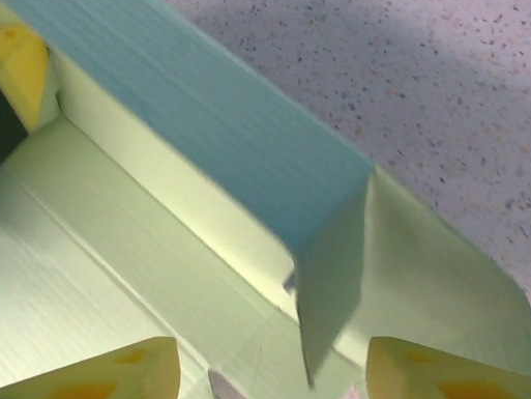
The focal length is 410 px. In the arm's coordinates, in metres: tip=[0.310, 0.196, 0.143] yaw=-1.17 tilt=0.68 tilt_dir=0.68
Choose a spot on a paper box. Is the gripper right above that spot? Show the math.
Paper box: at (174, 187)
Going straight down, the gripper lands at: (325, 314)
Error right in the image ~ -0.056 m
Error up in the image ~ 0.057 m
Image right, in the arm's axes = (cos(yaw), sin(yaw)) = (cos(-1.17), sin(-1.17)) = (0.390, -0.921)
Image up, in the arm's axes = (-sin(yaw), cos(yaw)) = (0.921, 0.390)
Move = error right * image right + error up * image up = -0.056 * (0.390, -0.921) + 0.057 * (0.921, 0.390) = (0.031, 0.074) m
Target = tip + move = (0.310, 0.196) + (0.031, 0.074) = (0.341, 0.270) m
Length of the move = sqrt(0.031**2 + 0.074**2) = 0.080 m
Lined up (within 0.02 m)? 0.080 >= 0.02, so no
